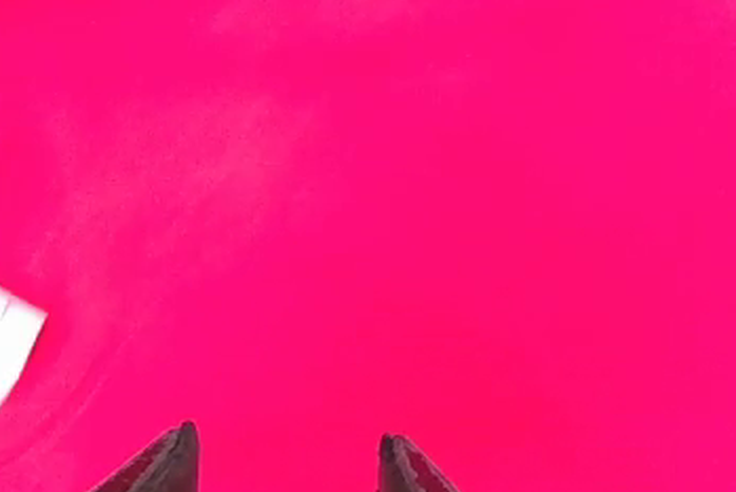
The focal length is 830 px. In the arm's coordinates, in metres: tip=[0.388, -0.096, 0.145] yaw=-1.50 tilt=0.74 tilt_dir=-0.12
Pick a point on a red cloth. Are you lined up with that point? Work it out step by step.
Red cloth: pixel (353, 140)
Spot straight below the gripper: (238, 340)
Gap right in the image ≈ 0.039 m
Gap up in the image ≈ 0.066 m
Image right, in the arm's axes = (cos(yaw), sin(yaw)) = (cos(-1.50), sin(-1.50)) = (0.071, -0.997)
Image up, in the arm's axes = (-sin(yaw), cos(yaw)) = (0.997, 0.071)
Move = gap right · image right + gap up · image up = 0.039 · (0.071, -0.997) + 0.066 · (0.997, 0.071) = (0.069, -0.034) m
Goal = tip + move = (0.388, -0.096) + (0.069, -0.034) = (0.457, -0.130) m
Distance to move = √(0.069² + (-0.034)²) = 0.077 m
Lined up (within 0.02 m)? 0.077 ≥ 0.02, so no
